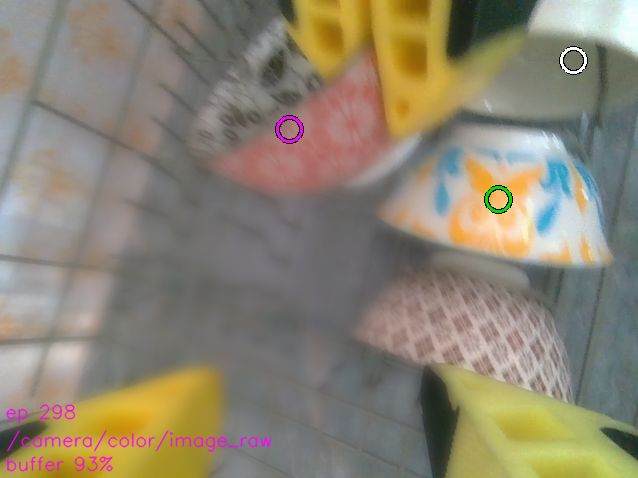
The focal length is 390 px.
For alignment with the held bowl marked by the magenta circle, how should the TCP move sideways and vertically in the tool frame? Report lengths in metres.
Left 0.009 m / up 0.052 m.
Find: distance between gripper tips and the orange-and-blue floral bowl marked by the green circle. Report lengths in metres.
Approx. 0.124 m.
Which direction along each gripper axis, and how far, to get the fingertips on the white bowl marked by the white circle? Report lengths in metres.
Right 0.144 m / up 0.068 m / forward 0.178 m.
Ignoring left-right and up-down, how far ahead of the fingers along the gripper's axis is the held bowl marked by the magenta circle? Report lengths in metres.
Approx. 0.041 m.
